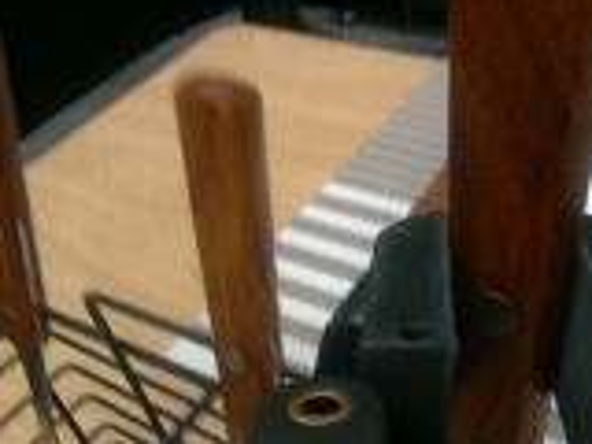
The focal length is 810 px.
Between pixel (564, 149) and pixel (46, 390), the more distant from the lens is pixel (46, 390).
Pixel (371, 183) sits four hundred eighty-three millimetres from the camera.
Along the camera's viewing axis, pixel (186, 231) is four hundred eighty-five millimetres out.
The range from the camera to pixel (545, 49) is seventy-three millimetres.
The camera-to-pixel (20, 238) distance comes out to two hundred forty millimetres.
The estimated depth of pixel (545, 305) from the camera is eighty-eight millimetres.
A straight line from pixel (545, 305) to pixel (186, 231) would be four hundred seven millimetres long.
